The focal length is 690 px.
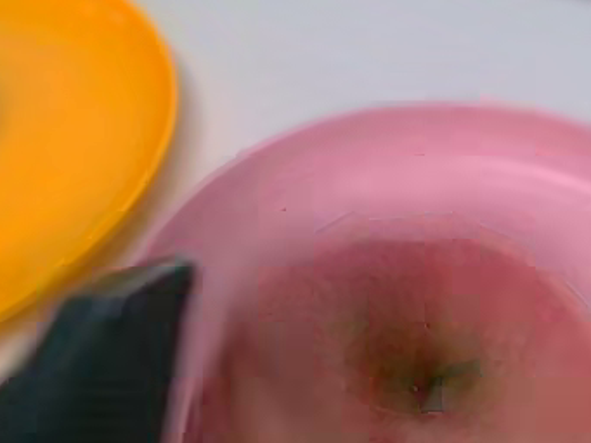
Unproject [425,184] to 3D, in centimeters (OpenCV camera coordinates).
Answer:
(4.1, -1.2, 21.3)

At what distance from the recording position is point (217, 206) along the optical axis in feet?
0.658

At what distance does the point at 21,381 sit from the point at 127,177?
0.476ft

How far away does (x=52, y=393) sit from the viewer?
6.7 centimetres

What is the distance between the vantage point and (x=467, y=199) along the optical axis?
0.211m

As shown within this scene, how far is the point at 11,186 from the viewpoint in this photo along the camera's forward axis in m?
0.219

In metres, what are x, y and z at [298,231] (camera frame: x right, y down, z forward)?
(0.001, 0.003, 0.195)

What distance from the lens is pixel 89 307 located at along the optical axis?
0.077 m

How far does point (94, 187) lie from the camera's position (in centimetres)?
21.5

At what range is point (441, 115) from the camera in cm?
23.0

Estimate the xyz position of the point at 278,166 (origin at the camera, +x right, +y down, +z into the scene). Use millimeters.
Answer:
(-5, -17, 213)

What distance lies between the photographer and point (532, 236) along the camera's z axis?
0.205 metres

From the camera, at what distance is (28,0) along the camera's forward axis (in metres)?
0.273
